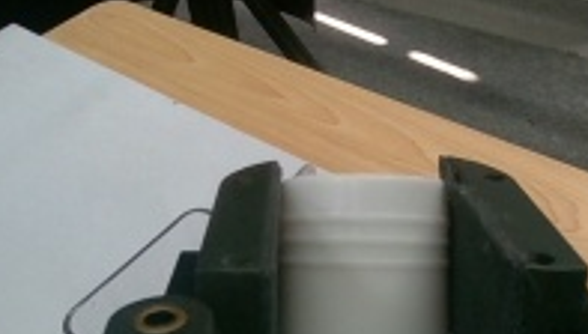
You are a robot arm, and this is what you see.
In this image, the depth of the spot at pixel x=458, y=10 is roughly 1707 millimeters.
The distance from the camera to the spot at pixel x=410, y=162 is 405 millimeters.
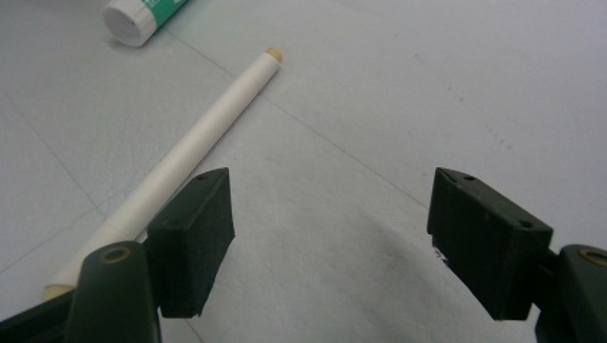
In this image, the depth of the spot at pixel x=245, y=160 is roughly 143 millimeters.
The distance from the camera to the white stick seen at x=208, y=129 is 139 millimeters.
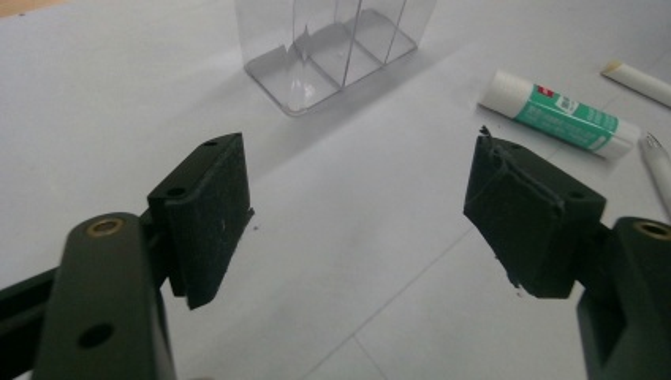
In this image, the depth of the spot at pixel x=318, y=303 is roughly 167 millimeters.
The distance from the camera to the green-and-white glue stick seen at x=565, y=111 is 219 millimeters.
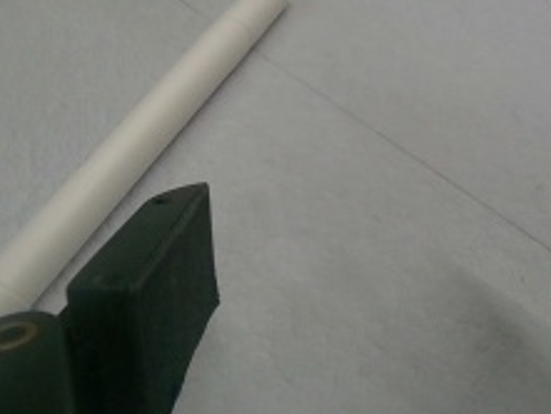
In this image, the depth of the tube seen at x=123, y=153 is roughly 136 millimeters.
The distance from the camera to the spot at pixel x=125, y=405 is 71 millimeters.
